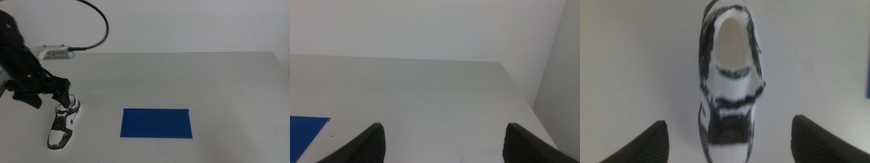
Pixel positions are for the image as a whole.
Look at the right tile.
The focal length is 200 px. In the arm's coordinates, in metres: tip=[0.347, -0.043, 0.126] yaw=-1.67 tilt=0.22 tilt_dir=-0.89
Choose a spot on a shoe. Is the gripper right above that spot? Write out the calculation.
Shoe: at (730, 90)
Going straight down, the gripper lands at: (721, 108)
Offset right in the image ~ 0.008 m
Offset up in the image ~ 0.015 m
Image right, in the arm's axes = (cos(yaw), sin(yaw)) = (cos(-1.67), sin(-1.67)) = (-0.099, -0.995)
Image up, in the arm's axes = (-sin(yaw), cos(yaw)) = (0.995, -0.099)
Move = offset right * image right + offset up * image up = 0.008 * (-0.099, -0.995) + 0.015 * (0.995, -0.099) = (0.014, -0.009) m
Target = tip + move = (0.347, -0.043) + (0.014, -0.009) = (0.361, -0.052) m
Distance to move = sqrt(0.014**2 + (-0.009)**2) = 0.017 m
Lined up (within 0.02 m)? 0.017 < 0.02, so yes
